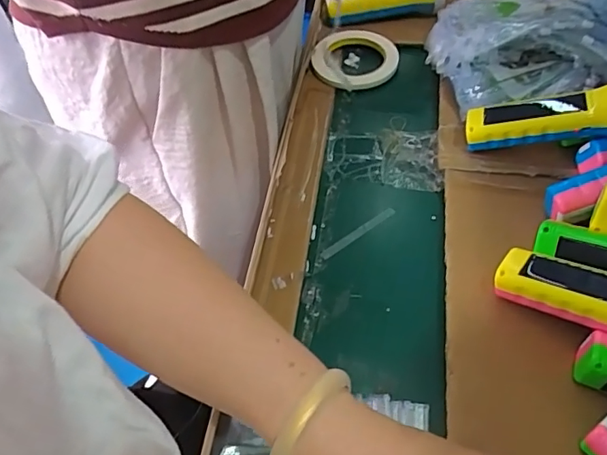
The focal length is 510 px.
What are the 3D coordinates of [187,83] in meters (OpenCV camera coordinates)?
(-0.100, -0.125, 0.454)

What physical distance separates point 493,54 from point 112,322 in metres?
0.456

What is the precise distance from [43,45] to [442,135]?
1.242ft

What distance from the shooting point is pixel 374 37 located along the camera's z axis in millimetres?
655

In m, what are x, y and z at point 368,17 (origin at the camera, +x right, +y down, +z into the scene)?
(0.089, -0.284, 0.688)

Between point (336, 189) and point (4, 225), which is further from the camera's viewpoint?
point (336, 189)

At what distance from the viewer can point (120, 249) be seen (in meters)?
0.313

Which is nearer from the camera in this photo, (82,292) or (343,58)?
(82,292)

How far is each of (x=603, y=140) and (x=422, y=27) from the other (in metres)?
0.280

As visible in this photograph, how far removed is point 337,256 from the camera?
480 mm

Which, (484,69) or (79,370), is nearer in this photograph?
(79,370)

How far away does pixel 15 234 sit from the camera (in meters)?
0.270

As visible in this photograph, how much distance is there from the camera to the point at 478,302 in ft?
1.324

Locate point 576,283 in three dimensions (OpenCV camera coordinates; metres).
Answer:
(0.204, 0.042, 0.366)

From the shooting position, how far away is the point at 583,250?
385mm

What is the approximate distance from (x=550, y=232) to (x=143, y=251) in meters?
0.312

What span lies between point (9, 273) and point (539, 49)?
0.521 metres

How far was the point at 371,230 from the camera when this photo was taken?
0.492 m

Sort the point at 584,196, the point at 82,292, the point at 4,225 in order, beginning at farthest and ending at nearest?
1. the point at 584,196
2. the point at 82,292
3. the point at 4,225

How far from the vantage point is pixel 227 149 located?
0.517 m

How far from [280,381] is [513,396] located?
0.182 m

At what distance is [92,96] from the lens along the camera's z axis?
466 millimetres

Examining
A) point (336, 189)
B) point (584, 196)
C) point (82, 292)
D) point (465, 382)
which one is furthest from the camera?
point (336, 189)
